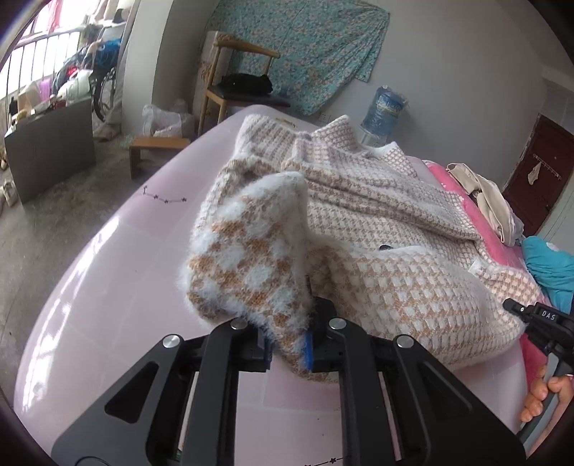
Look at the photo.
**Tell me if the point at (x=329, y=250) is nearer to the camera than 300 millimetres. Answer yes or no.**
yes

**I'm wondering how far the point at (x=368, y=381) is from the point at (x=269, y=41). Answer in mm. Roughly is fine. Don't use digits.**
one thousand seven hundred eighty-two millimetres

**depth of the point at (x=322, y=108)
Answer in mm. Roughly is fine. Don't use digits.**
one thousand five hundred sixteen millimetres

**What depth would a depth sensor at the camera report for the point at (x=175, y=146) (mm)? Roughly is fine. Don't use digits.**
eight hundred thirty-four millimetres

**If I'm looking through this camera, how far away is the point at (x=368, y=381) (mm)? Roughly is fine. Don't use digits.**
fifty-two millimetres

**Measure the point at (x=365, y=76) to the point at (x=322, y=108), straight line. Answer in mm. Roughly is fine. Don't use digits.**
four hundred forty-two millimetres

**The point at (x=365, y=76) and the point at (x=159, y=155): which of them is farther from the lens?**
the point at (x=365, y=76)

